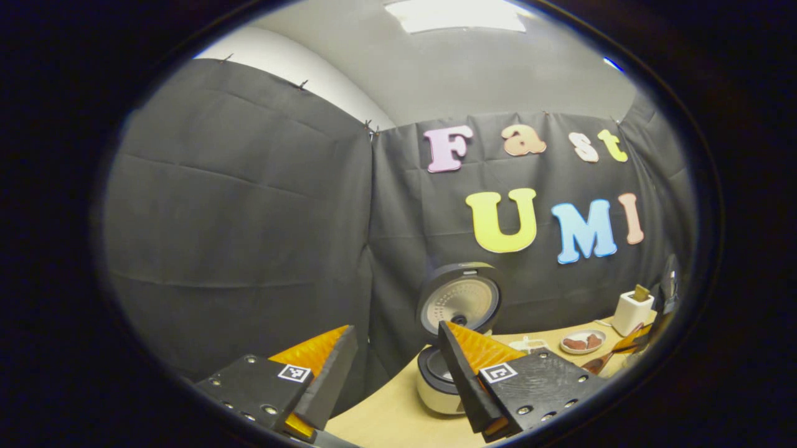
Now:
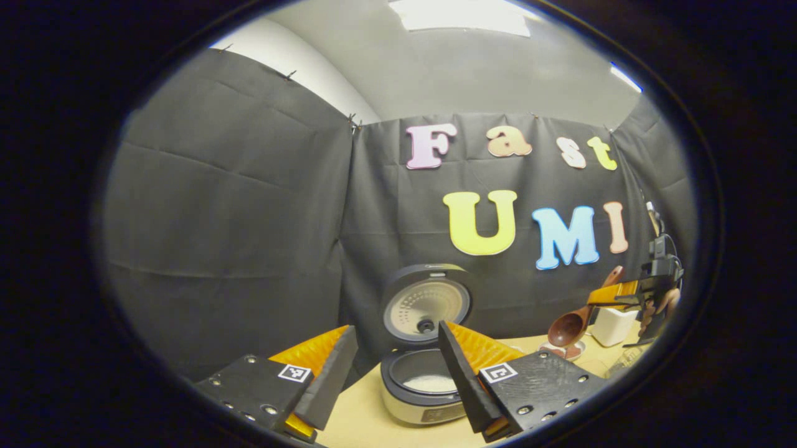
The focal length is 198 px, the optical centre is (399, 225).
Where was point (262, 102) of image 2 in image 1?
[279, 115]
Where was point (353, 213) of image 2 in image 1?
[379, 218]
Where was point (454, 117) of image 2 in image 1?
[468, 119]
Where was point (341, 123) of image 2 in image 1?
[359, 130]
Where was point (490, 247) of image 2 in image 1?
[514, 244]
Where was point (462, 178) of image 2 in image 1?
[482, 178]
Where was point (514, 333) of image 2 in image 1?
[541, 326]
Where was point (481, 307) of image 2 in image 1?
[509, 302]
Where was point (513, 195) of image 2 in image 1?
[532, 193]
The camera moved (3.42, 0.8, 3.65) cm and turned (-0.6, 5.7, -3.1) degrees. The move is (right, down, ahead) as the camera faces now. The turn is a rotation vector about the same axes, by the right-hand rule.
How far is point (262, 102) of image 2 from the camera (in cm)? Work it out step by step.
In image 1: (279, 115)
Lens distortion: too large to triangulate
Depth by eye ≈ 58.6 cm
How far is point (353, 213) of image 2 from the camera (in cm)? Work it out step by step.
In image 1: (379, 218)
Lens distortion: small
Corrected for the turn = (379, 218) rotated by (0.6, -5.7, 3.1) degrees = (359, 214)
Shift in x = 359 - 353 = 6 px, too small to triangulate
Depth by eye ≈ 106.4 cm
